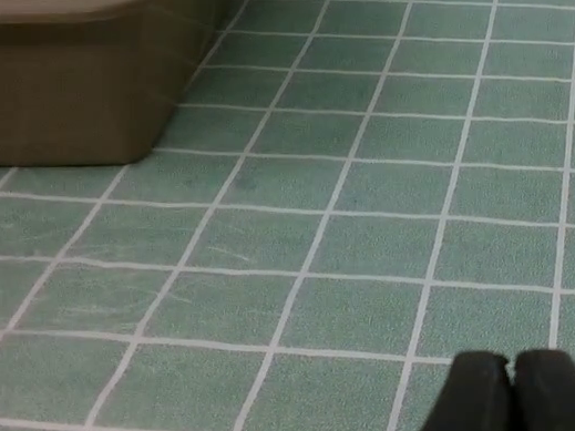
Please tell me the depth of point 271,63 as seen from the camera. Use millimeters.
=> 536mm
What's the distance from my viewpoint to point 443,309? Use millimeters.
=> 367mm
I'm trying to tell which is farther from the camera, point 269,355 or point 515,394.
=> point 269,355
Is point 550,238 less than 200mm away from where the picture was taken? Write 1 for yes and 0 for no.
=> 0
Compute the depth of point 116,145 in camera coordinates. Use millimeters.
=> 459mm
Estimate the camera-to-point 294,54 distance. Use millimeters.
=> 543mm
